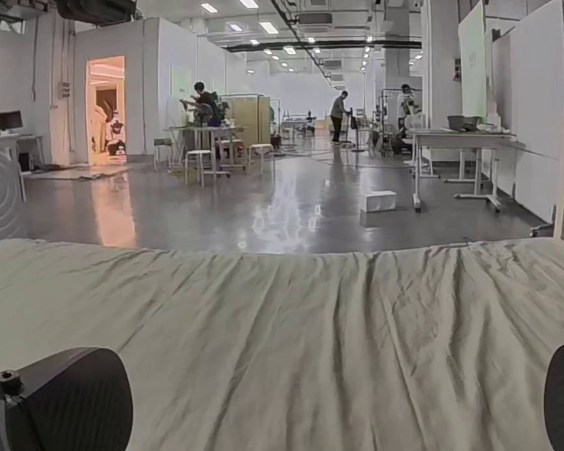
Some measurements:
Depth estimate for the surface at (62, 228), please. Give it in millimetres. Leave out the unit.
3280
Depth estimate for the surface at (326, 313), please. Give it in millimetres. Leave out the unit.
717
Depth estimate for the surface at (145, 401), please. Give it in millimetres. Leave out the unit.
485
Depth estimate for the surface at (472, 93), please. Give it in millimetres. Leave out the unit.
3664
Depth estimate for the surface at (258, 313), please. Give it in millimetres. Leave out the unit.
733
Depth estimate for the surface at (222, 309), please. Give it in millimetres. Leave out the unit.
758
